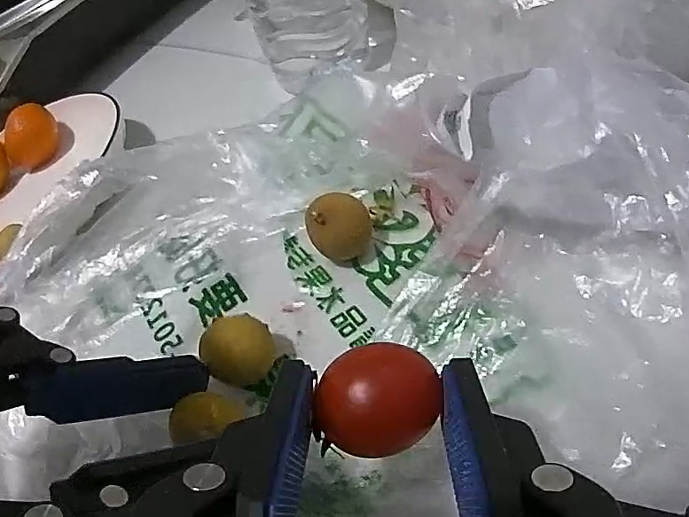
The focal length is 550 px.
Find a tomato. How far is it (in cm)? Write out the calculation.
Location: (379, 396)
Edge pixels: (378, 342), (378, 457)
Size in pixels = 457 - 342 = 115 px
Physical size ≈ 2.5 cm
Depth = focal length · physical size / size in pixels = 550 · 2.5 / 115 = 12.0 cm
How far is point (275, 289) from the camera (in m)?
0.212
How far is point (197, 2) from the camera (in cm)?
49.9
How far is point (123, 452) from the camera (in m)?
0.171
